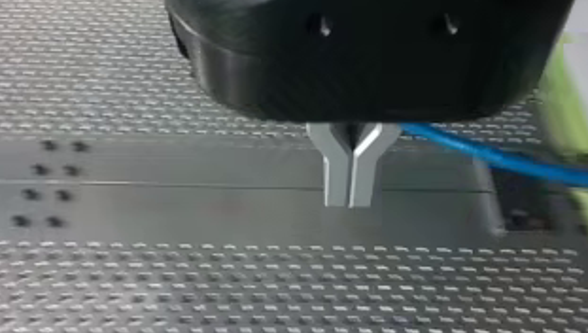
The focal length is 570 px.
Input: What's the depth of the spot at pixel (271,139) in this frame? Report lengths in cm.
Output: About 60.8cm
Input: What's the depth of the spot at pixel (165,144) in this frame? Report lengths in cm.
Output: About 59.6cm
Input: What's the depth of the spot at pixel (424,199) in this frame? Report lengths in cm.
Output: About 56.8cm
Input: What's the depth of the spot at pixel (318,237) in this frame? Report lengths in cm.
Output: About 53.5cm
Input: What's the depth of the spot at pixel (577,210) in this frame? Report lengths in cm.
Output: About 56.8cm
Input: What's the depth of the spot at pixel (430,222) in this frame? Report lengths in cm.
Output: About 55.2cm
